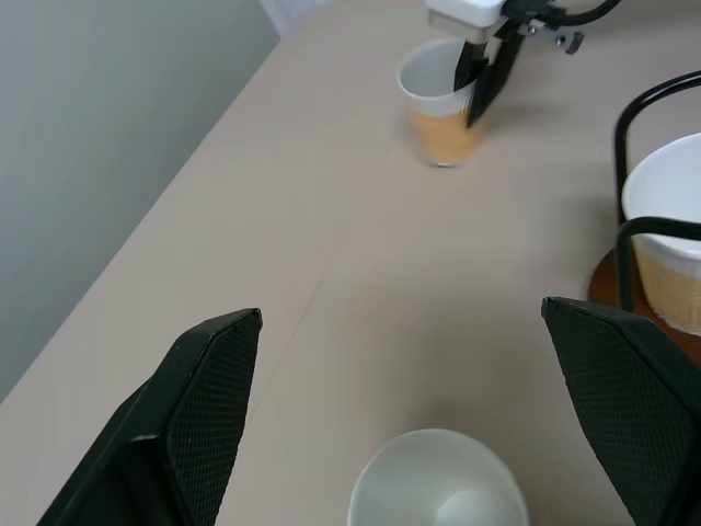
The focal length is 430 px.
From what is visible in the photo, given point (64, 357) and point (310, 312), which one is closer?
point (310, 312)

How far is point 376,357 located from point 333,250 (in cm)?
12.3

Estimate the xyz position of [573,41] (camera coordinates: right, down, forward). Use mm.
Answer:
(147, -147, 281)

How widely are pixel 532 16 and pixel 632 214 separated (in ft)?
0.484

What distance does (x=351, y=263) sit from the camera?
0.381m

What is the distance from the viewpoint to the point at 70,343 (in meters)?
0.520

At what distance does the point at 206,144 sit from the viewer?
664mm

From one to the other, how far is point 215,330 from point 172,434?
0.024 meters

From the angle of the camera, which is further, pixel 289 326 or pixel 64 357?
pixel 64 357

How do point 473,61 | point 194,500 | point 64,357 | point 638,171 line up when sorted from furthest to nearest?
point 64,357
point 473,61
point 638,171
point 194,500

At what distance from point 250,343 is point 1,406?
603 millimetres

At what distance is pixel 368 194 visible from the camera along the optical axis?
0.423m

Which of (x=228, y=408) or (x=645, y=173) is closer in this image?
(x=228, y=408)

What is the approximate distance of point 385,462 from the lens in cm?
20.4

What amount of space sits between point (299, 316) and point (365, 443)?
12.8 centimetres

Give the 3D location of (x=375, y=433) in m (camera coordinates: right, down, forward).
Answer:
(0.016, 0.112, 0.286)

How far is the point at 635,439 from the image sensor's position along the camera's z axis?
70 millimetres

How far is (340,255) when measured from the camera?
15.46 inches

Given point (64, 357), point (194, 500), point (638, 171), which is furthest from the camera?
point (64, 357)

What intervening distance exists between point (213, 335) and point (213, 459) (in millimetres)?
21

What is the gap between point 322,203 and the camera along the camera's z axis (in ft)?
1.471

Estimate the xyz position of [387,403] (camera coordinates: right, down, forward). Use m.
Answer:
(0.025, 0.094, 0.293)

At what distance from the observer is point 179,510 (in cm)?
6.3
